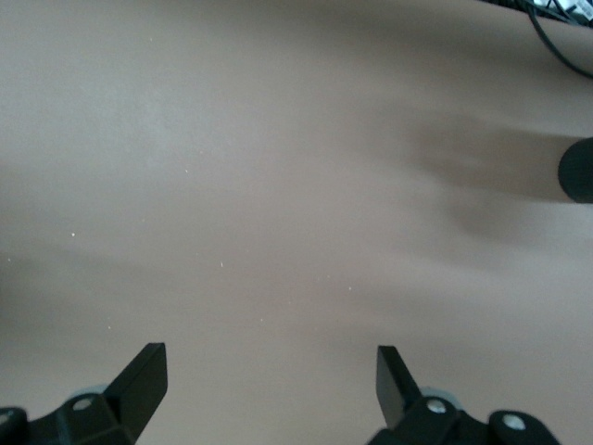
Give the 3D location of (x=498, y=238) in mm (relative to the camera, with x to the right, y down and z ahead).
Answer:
(294, 22, 526)

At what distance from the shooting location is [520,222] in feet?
1.72

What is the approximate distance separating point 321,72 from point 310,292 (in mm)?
316

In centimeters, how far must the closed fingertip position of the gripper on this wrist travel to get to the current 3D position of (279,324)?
38.3

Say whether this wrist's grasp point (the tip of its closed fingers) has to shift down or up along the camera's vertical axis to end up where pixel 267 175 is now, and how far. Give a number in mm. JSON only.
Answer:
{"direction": "up", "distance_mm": 129}

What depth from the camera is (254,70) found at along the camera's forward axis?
504 mm

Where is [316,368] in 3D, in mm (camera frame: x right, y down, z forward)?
(27, 219, 541)

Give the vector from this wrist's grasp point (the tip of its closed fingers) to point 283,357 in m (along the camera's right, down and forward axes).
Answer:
(-0.012, 0.141, 0.376)

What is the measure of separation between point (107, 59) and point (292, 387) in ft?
1.80

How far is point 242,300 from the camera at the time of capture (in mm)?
532

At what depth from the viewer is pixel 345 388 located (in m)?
0.54

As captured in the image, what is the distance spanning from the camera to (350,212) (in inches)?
20.53

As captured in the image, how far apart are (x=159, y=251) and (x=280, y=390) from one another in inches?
10.91

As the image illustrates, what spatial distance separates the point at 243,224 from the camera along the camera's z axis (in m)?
0.52

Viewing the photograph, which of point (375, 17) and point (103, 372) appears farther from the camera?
point (103, 372)

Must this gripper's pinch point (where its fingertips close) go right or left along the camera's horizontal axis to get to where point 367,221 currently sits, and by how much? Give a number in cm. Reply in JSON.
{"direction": "right", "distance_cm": 11.0}

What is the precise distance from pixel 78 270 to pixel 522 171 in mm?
668

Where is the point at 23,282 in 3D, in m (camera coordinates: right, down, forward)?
(-0.409, 0.087, 0.527)

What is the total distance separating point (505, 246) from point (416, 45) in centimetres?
31.7

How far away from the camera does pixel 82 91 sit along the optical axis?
50.4 cm

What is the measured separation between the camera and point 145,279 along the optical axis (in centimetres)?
52.8

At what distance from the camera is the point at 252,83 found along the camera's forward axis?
0.51 meters

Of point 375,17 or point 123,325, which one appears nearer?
point 375,17

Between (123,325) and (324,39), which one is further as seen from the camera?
(123,325)

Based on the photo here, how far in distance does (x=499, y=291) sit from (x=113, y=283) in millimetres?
576
